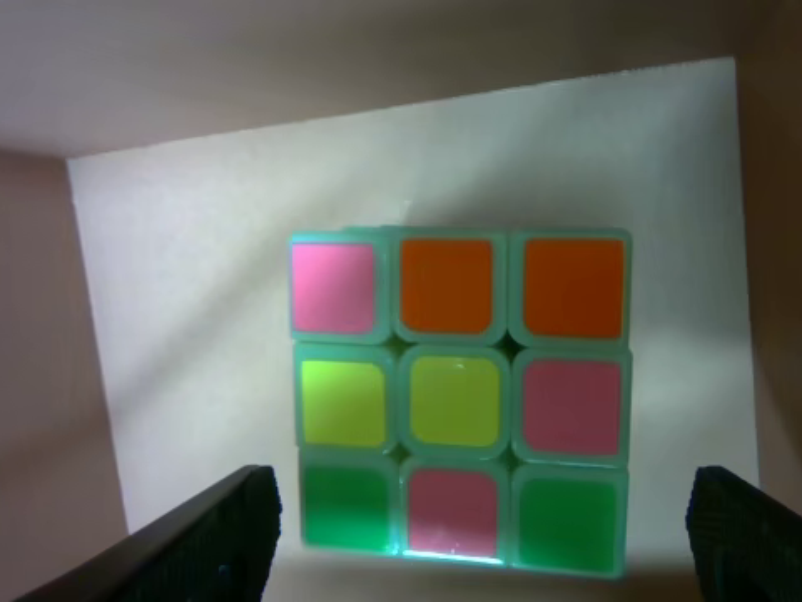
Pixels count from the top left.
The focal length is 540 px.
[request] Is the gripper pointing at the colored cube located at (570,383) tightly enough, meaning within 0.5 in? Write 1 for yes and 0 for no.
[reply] 0
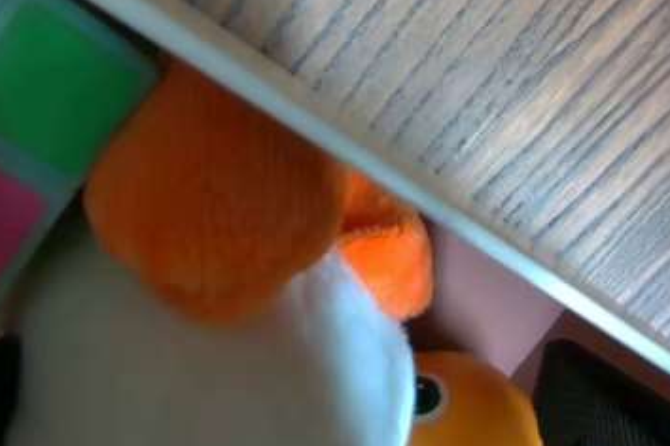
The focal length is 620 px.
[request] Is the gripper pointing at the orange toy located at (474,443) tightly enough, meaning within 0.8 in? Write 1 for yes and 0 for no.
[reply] 0
